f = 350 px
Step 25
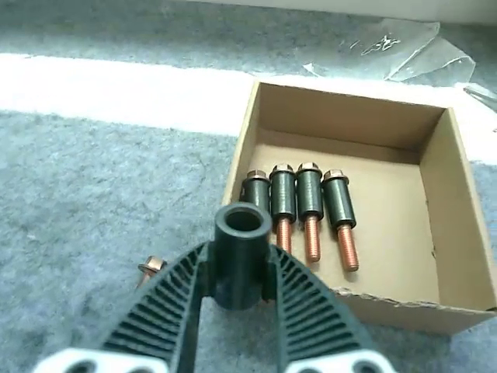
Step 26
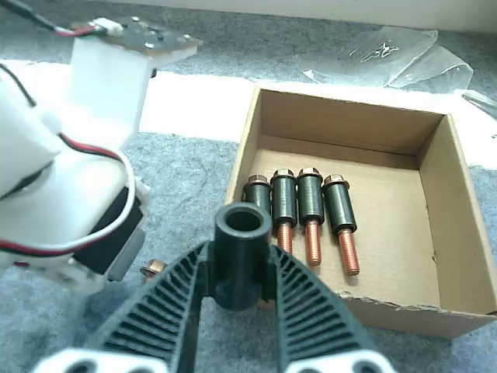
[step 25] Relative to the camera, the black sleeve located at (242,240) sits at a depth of 10.4 centimeters.
